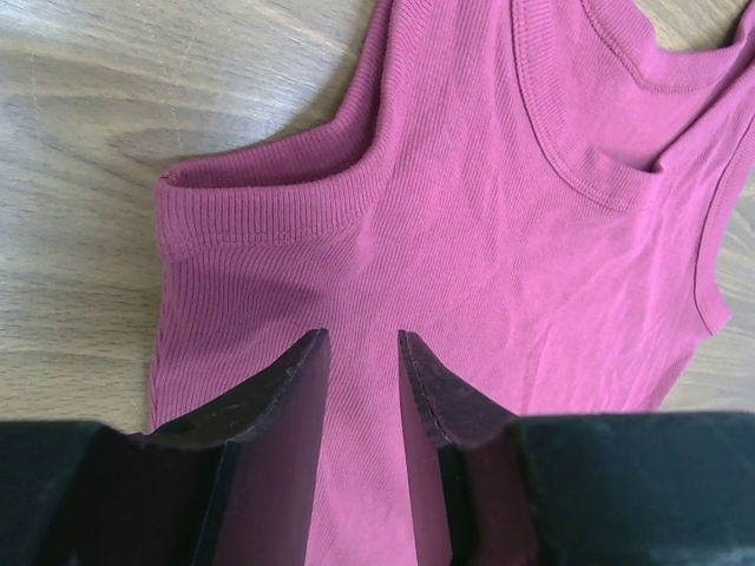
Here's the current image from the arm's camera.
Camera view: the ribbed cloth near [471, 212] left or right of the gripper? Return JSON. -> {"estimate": "right"}
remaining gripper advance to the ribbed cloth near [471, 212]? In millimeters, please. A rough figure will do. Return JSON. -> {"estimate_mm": 65}
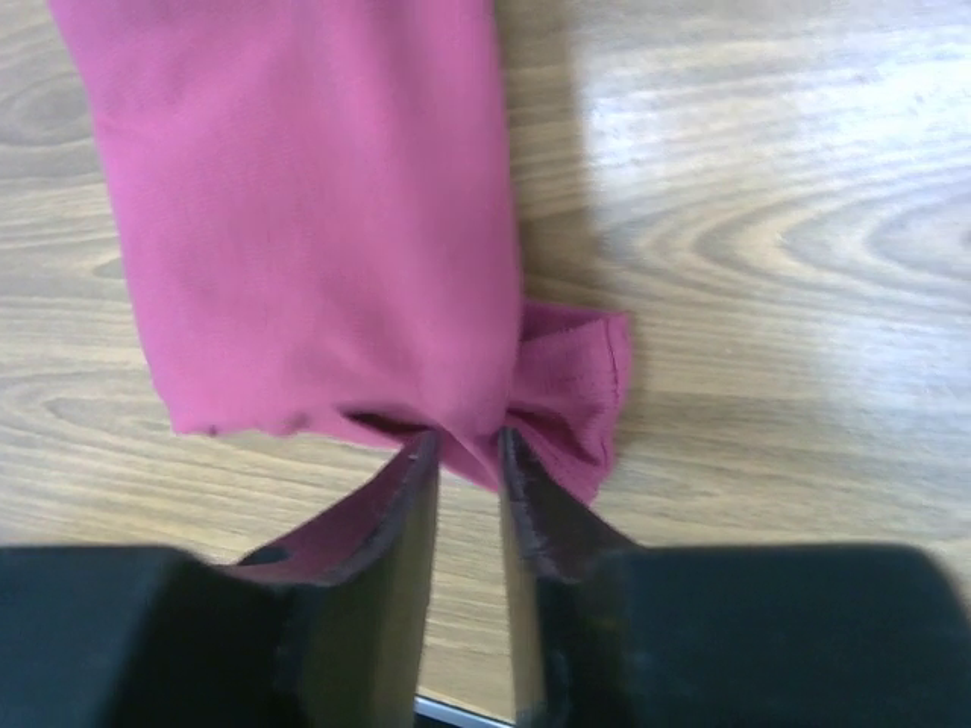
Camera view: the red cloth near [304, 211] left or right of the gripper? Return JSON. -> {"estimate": "left"}
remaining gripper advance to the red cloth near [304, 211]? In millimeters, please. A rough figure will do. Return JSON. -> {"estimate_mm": 83}
